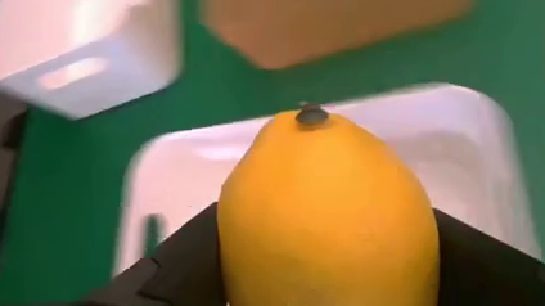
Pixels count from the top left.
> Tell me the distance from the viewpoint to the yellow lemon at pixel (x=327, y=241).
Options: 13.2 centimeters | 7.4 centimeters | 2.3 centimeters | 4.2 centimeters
7.4 centimeters
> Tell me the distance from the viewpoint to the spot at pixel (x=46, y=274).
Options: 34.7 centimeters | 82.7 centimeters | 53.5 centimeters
34.7 centimeters
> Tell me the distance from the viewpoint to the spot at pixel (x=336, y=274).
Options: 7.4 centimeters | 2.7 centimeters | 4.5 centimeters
7.4 centimeters
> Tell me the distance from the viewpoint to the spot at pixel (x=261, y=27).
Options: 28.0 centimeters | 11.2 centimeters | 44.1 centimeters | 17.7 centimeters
28.0 centimeters
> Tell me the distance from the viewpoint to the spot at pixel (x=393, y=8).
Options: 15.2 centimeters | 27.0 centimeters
27.0 centimeters
